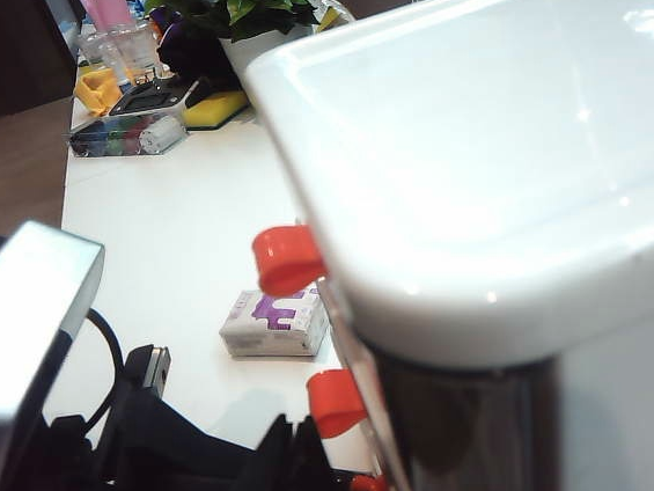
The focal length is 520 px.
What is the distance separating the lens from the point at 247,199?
65.8 cm

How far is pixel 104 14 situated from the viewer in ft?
5.72

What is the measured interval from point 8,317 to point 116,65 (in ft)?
4.34

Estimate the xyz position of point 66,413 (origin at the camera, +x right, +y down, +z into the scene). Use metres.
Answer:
(-0.199, 0.129, 0.416)

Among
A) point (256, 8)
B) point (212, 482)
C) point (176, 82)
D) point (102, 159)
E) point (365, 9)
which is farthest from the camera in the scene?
point (365, 9)

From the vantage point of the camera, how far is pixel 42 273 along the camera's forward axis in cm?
13.6

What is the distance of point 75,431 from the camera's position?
0.18 metres

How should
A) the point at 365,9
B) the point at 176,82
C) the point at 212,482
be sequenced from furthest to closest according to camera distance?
the point at 365,9
the point at 176,82
the point at 212,482

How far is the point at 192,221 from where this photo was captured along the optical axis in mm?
641

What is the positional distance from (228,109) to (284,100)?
0.88m

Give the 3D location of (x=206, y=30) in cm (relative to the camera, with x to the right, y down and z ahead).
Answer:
(-21.1, -37.7, 92.6)

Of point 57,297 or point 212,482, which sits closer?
point 57,297

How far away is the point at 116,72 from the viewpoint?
127.4 centimetres

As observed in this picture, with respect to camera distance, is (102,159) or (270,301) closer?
(270,301)

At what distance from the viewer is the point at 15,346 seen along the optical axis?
0.12 m

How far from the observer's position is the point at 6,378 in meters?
0.12

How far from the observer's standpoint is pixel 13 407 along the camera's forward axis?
113mm

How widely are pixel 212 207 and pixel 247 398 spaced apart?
331 millimetres

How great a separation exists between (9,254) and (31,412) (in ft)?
0.14

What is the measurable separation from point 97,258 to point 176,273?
410 millimetres

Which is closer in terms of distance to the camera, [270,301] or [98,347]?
[270,301]

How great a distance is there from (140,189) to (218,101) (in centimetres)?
27.7

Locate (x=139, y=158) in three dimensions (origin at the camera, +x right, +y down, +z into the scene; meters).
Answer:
(-0.311, -0.145, 0.885)
